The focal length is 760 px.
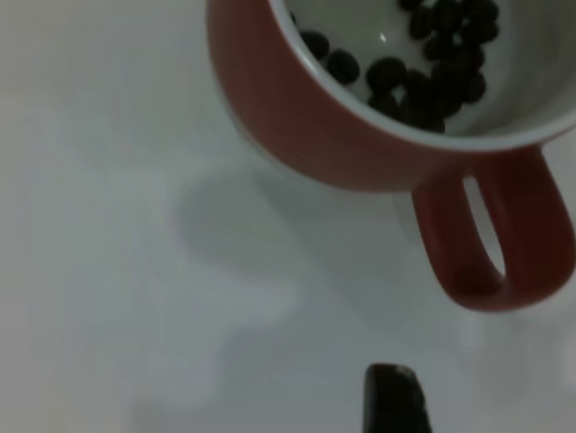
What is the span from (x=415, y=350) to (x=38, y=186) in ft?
0.400

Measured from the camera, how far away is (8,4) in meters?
0.214

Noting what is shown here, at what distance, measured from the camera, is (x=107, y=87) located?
0.219m

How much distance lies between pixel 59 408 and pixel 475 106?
0.152 m

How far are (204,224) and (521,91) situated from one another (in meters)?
0.101

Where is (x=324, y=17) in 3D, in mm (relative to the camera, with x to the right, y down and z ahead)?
(11, -60, 229)

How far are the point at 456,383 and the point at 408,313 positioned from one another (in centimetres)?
2.6

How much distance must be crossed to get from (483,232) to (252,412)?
3.51 inches

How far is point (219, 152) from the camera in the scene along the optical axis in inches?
8.85

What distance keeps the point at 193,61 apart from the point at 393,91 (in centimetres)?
6.1

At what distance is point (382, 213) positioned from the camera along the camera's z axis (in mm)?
233

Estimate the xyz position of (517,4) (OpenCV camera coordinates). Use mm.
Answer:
(69, -64, 234)

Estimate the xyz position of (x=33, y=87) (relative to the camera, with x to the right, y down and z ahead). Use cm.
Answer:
(-7.2, -3.6, 21.6)

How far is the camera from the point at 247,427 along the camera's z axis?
22.8 cm

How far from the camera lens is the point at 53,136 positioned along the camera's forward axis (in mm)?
217

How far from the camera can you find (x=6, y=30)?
0.214 metres

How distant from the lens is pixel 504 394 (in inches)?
9.51

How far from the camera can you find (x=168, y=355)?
0.224 metres
